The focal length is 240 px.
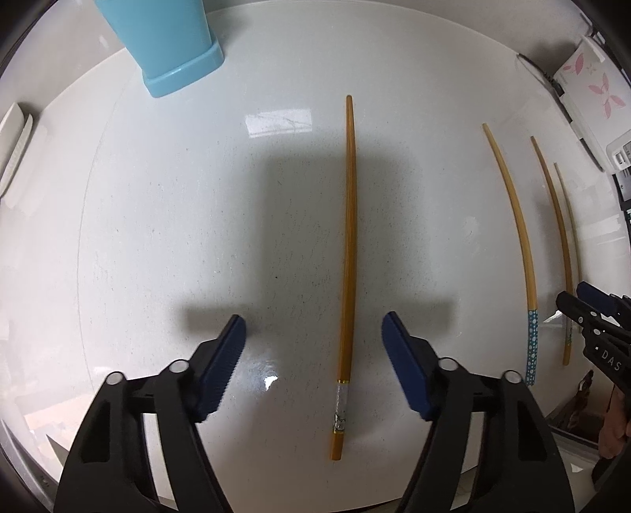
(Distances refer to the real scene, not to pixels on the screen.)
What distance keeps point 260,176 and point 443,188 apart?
120mm

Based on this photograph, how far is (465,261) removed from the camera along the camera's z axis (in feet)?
0.44

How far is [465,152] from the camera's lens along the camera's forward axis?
148 millimetres

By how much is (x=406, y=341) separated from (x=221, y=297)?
0.320 ft

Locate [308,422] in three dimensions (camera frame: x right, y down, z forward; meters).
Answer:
(-0.002, 0.095, 0.118)

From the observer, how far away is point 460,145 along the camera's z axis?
0.15 metres

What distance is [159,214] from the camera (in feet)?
0.44

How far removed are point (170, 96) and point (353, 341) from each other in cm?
24.1

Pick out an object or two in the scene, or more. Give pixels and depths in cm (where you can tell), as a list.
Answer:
- blue utensil holder (165, 43)
- white table (157, 236): 13.2 cm

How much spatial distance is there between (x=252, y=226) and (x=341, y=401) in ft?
0.37

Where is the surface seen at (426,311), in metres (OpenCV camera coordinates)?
(0.067, 0.031, 0.130)

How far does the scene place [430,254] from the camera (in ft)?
0.44

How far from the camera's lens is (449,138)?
149 mm

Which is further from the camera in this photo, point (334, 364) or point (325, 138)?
point (325, 138)

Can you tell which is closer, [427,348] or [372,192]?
[427,348]

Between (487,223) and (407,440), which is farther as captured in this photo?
(487,223)

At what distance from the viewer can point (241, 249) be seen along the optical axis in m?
0.13

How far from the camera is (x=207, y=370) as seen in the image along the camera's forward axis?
6.9cm
